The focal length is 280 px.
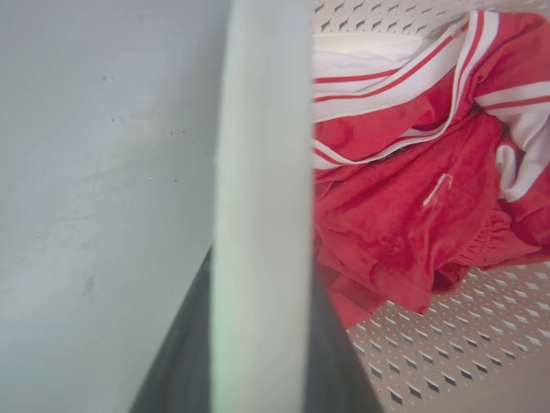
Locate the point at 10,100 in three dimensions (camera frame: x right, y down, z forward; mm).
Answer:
(-244, -98, 239)

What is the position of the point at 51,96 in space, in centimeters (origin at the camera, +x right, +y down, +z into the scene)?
(-20.9, -10.3, 24.7)

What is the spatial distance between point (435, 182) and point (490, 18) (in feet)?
0.389

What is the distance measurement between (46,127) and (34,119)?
12 mm

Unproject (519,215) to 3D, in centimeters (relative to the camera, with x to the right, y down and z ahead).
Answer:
(17.6, 0.6, 20.3)

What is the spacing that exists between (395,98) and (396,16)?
0.060m

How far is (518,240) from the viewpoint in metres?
0.209

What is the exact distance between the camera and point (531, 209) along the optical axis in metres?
0.197

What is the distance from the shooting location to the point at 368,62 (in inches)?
8.59

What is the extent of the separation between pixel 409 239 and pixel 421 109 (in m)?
0.102

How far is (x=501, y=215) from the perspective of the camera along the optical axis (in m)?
0.212

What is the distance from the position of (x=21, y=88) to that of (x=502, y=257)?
16.99 inches

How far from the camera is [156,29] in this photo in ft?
0.822

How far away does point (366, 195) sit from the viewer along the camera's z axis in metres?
0.231

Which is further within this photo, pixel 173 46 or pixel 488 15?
pixel 173 46

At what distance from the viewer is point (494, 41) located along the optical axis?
19.1cm

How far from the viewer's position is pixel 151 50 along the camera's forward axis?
25.5cm

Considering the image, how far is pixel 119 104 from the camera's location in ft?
0.867

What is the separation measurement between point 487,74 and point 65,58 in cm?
35.1
